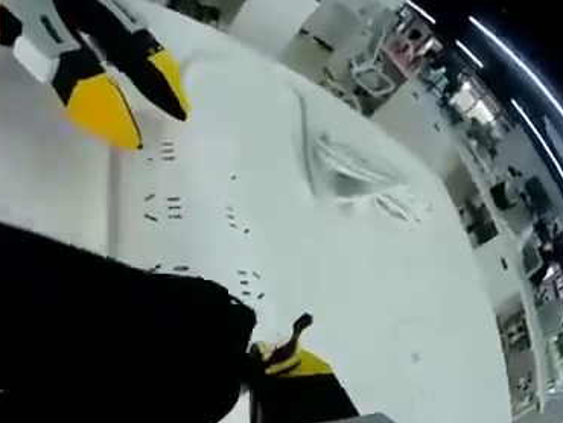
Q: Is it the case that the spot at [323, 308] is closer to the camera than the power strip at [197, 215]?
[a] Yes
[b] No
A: b
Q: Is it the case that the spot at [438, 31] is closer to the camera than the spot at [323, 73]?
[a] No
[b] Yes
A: a
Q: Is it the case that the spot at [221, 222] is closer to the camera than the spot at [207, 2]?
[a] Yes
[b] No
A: a
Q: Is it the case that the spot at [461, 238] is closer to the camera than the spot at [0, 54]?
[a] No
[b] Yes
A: a
